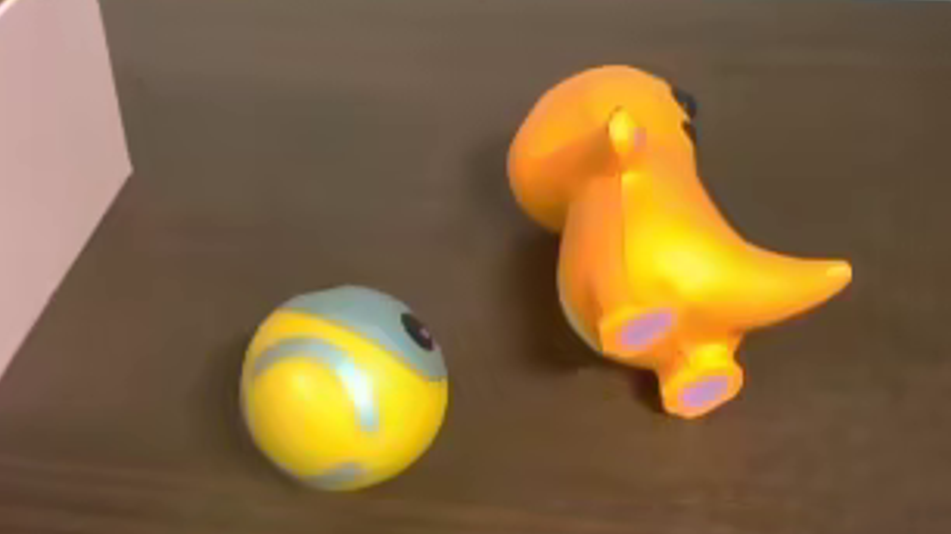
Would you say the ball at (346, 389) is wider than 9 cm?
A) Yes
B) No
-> B
